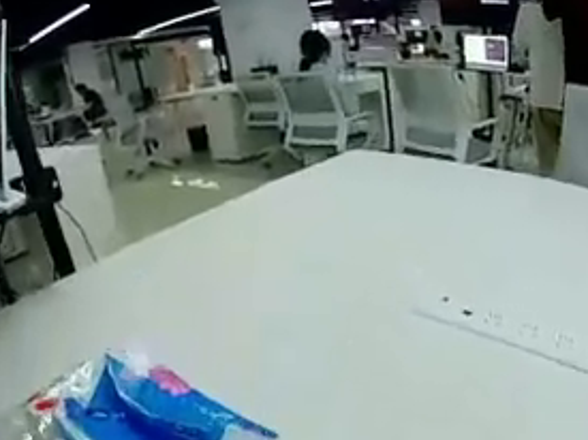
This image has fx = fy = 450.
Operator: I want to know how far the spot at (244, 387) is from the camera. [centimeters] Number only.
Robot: 36.3
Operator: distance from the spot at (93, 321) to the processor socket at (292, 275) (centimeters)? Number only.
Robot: not in frame
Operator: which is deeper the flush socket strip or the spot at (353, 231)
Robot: spot at (353, 231)
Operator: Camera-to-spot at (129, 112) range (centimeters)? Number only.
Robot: 510.3
